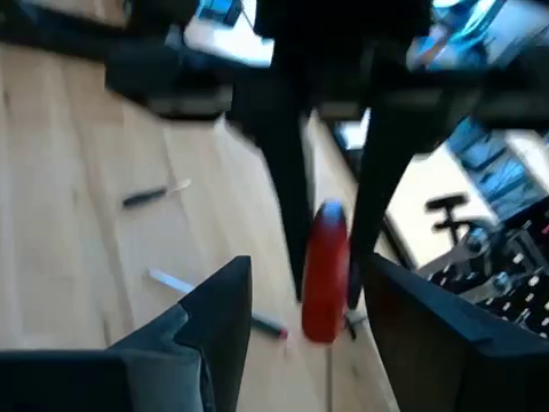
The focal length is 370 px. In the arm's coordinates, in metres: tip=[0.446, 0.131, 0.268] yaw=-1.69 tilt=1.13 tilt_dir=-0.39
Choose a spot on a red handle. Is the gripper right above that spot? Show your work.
Red handle: at (325, 275)
Spot straight below the gripper: below the picture
Offset right in the picture ≈ 0.009 m
Offset up in the picture ≈ 0.002 m
Picture right, in the arm's axes = (cos(yaw), sin(yaw)) = (cos(-1.69), sin(-1.69)) = (-0.119, -0.993)
Picture up, in the arm's axes = (-sin(yaw), cos(yaw)) = (0.993, -0.119)
Move = offset right × picture right + offset up × picture up = 0.009 × (-0.119, -0.993) + 0.002 × (0.993, -0.119) = (0.001, -0.009) m
New position = tip + move = (0.446, 0.131) + (0.001, -0.009) = (0.447, 0.122) m
Distance to move = √(0.001² + (-0.009)²) = 0.009 m
Lined up (within 0.02 m)? 0.009 < 0.02, so yes
